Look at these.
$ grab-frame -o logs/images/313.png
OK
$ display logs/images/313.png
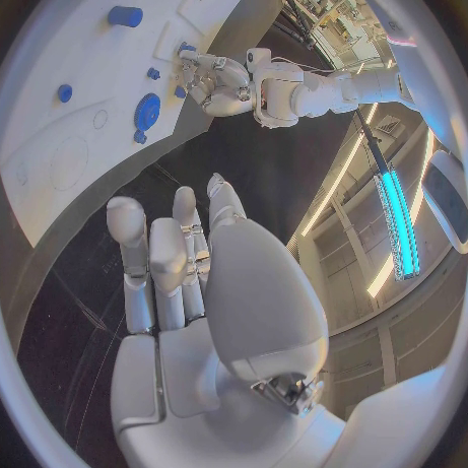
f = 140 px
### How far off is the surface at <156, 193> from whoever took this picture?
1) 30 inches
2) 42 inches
1

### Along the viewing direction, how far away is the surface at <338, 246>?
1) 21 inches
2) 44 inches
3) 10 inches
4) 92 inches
4

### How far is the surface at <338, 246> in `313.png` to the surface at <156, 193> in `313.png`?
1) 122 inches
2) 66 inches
1

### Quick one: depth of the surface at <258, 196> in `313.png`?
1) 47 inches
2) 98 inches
1

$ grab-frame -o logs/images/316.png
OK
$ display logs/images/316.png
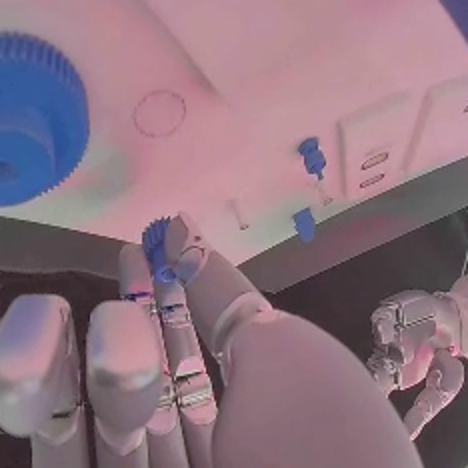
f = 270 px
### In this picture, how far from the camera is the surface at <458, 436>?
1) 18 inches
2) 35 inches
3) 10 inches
2

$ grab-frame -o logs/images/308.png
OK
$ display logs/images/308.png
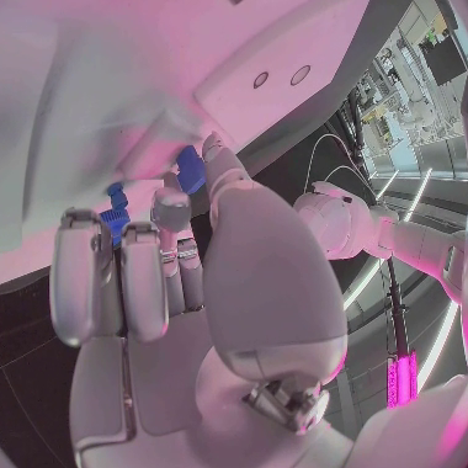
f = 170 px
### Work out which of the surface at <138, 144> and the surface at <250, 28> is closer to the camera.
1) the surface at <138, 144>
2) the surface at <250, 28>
2

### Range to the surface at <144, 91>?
2 inches

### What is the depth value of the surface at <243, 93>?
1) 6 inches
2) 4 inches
2

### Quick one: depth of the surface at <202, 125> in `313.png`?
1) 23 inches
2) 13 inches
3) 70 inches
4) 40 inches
1

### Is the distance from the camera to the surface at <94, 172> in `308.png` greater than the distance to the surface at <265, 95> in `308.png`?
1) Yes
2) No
2

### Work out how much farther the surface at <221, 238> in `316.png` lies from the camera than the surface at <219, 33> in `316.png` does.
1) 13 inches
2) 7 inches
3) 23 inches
2

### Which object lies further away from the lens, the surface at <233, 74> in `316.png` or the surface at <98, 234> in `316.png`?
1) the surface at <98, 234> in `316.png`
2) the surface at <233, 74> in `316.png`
1

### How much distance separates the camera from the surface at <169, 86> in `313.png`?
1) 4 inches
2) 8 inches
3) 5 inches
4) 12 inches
2

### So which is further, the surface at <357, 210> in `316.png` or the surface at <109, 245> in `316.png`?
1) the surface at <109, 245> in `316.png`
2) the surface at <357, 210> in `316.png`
2

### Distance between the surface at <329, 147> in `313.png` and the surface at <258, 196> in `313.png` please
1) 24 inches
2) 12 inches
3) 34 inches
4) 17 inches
3

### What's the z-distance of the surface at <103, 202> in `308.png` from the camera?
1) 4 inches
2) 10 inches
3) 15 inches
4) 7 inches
1

